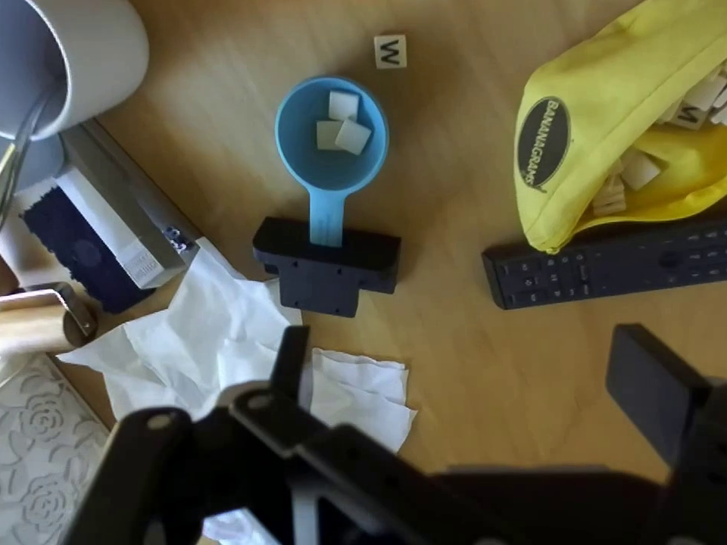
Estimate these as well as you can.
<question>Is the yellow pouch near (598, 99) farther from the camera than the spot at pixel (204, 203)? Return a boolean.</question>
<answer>false</answer>
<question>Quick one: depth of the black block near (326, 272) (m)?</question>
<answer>0.368 m</answer>
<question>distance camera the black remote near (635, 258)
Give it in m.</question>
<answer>0.348 m</answer>
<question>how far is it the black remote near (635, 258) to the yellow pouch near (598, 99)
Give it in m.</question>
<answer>0.108 m</answer>
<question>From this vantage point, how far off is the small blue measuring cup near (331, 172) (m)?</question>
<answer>0.356 m</answer>
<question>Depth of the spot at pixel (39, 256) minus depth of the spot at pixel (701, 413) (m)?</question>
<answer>0.353 m</answer>
